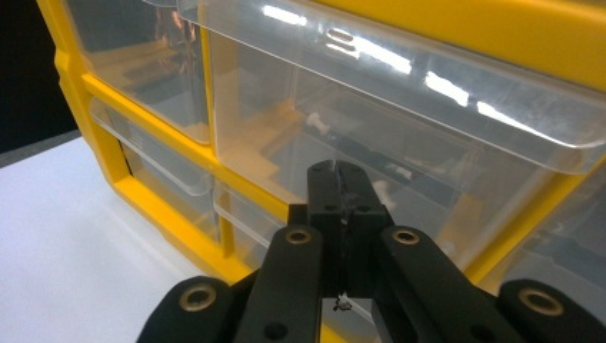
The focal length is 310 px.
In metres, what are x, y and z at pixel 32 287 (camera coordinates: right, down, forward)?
(-0.188, 0.081, 0.214)

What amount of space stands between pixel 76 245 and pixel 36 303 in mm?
46

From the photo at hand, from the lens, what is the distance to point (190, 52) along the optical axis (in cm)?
13.1

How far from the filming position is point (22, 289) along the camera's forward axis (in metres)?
0.213

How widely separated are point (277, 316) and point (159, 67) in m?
0.142

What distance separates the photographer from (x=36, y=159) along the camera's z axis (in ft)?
0.987

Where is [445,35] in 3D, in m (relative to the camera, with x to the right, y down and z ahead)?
(0.032, -0.030, 0.068)

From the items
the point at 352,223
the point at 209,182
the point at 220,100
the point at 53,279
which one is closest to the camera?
the point at 352,223

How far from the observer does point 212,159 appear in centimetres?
15.7

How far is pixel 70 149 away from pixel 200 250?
206 millimetres

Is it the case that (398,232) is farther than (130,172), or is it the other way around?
(130,172)

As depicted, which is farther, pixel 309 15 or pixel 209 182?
pixel 209 182

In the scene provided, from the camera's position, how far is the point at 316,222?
0.264ft

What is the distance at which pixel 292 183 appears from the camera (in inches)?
4.96

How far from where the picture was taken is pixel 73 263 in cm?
23.0

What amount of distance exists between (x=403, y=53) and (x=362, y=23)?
1.3 centimetres

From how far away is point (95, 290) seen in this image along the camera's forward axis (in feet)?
0.713

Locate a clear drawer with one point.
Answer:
(429, 150)
